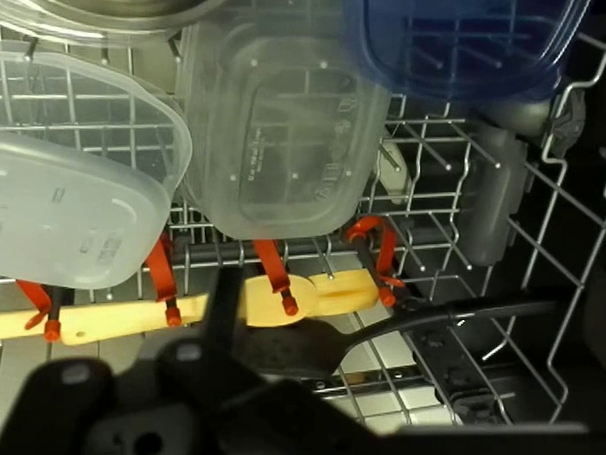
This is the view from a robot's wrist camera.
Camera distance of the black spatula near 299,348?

About 55.7 cm.

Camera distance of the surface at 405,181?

About 53.4 cm.

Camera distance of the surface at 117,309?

About 50.6 cm.

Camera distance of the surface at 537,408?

About 52.2 cm.

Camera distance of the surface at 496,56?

About 39.8 cm.

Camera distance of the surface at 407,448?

About 8.6 cm.

